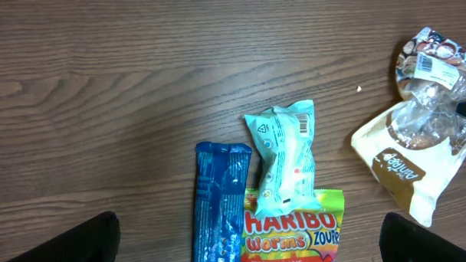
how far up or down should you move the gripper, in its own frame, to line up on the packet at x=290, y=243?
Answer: down: 14.7 centimeters
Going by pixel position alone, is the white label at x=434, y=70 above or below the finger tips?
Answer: above
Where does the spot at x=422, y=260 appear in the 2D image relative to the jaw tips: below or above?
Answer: below
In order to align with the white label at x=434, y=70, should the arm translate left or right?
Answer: right
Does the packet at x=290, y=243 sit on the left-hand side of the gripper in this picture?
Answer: no
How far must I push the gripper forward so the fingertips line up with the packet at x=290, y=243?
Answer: 11.9 centimeters
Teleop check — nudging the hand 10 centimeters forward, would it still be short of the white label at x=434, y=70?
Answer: yes
